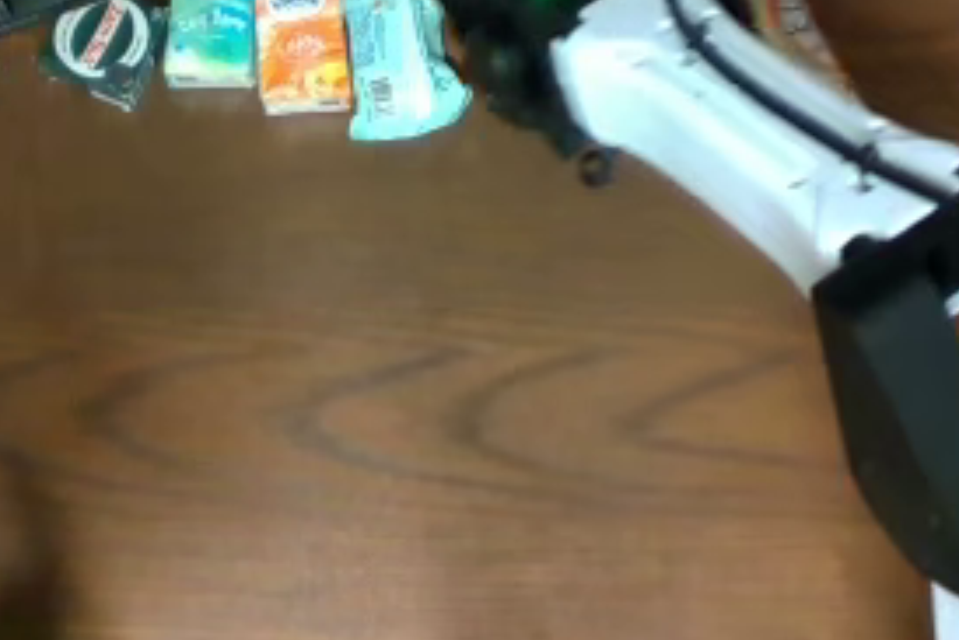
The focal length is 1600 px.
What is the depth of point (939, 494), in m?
0.495
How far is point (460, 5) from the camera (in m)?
0.742
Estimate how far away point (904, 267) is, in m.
0.486
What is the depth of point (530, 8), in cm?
64.5
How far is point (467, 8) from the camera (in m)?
0.740
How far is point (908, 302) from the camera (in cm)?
47.9
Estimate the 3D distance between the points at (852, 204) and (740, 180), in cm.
5.5
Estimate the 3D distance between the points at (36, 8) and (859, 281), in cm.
34.4
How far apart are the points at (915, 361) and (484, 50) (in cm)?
24.2
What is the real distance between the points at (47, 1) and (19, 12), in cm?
1.2
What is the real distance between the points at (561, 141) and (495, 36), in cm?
19.3
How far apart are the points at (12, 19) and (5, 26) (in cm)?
0.4
